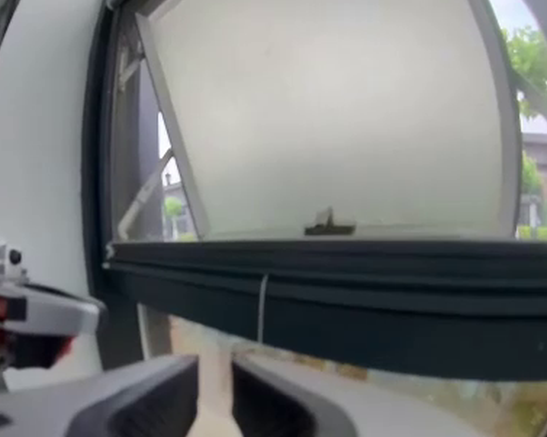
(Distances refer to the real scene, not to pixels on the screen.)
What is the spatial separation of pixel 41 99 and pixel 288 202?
2.195 feet

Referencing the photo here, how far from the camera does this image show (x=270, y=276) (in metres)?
0.236

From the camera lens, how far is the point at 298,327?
0.224m

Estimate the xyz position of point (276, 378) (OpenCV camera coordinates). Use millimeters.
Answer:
(4, 63, 75)

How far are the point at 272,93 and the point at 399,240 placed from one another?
446mm

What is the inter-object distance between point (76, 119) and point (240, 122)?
16.90 inches

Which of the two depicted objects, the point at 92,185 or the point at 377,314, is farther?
the point at 92,185

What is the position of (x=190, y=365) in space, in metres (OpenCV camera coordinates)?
(-0.036, 0.070, 0.084)

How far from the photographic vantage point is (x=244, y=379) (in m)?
0.086

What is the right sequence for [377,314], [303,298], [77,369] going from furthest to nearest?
1. [77,369]
2. [303,298]
3. [377,314]

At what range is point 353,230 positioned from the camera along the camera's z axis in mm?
495

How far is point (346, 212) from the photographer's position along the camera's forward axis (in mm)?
510

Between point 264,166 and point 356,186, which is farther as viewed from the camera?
point 264,166

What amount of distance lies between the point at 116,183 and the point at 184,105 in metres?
0.318

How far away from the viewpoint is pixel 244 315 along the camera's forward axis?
0.252 metres

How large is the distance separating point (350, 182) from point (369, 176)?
0.041m

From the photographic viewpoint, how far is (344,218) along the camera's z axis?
1.683 feet

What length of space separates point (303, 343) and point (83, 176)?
577mm

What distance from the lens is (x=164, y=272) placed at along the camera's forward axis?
0.305 metres

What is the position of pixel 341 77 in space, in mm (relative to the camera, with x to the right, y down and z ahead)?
(153, -291, 437)

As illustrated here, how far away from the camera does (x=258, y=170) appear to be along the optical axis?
56.9 cm

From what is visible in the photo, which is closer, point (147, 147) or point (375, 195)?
point (375, 195)

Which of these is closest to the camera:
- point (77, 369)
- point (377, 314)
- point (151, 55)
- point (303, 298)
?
point (377, 314)
